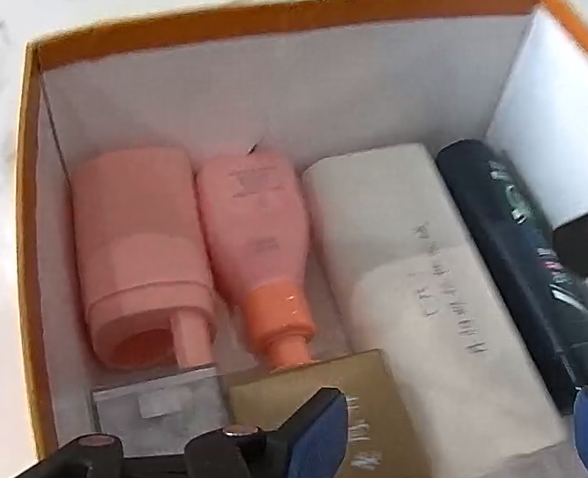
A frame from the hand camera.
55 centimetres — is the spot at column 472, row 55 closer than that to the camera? Yes.
